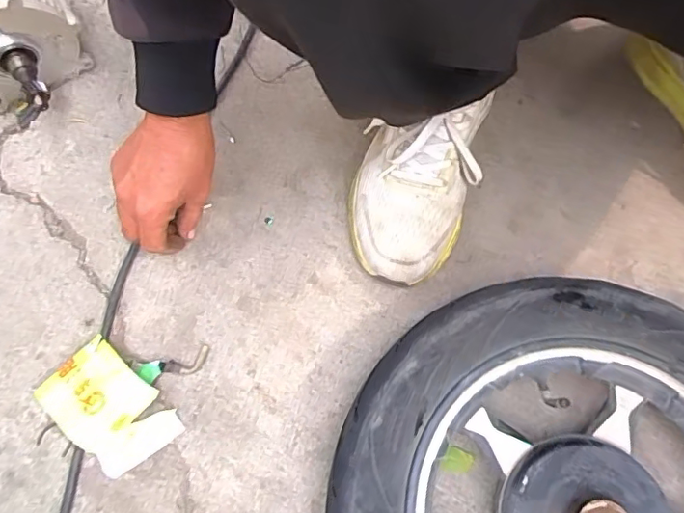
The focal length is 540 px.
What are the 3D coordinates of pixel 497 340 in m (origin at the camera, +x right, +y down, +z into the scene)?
(0.121, 0.066, 0.420)

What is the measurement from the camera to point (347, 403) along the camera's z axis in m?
0.474

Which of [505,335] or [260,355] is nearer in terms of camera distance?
[505,335]

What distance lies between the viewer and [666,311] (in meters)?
0.425

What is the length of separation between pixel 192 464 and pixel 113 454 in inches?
2.57

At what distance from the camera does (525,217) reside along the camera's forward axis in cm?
53.3

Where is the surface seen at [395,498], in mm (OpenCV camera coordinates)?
(38, 173, 384)

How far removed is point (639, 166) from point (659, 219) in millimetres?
59

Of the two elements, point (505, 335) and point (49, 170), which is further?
point (49, 170)

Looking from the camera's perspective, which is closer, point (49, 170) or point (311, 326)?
point (311, 326)

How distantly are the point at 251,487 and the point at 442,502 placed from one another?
0.160 metres

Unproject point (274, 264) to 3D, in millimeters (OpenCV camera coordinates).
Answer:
(-65, 8, 520)

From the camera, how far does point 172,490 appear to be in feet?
1.473

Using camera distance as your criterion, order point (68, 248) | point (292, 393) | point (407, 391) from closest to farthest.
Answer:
point (407, 391), point (292, 393), point (68, 248)

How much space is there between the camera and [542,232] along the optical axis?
0.527 meters

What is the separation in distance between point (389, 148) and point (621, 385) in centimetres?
27.7

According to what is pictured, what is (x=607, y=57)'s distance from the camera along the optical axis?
1.907 ft

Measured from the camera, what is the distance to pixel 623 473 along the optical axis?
0.395 metres

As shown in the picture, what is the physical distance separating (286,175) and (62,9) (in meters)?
0.276

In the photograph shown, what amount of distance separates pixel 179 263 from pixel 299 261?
0.380 ft

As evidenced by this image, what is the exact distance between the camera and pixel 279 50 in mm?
602

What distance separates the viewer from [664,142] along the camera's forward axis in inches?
21.57

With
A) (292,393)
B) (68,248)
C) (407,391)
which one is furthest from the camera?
(68,248)
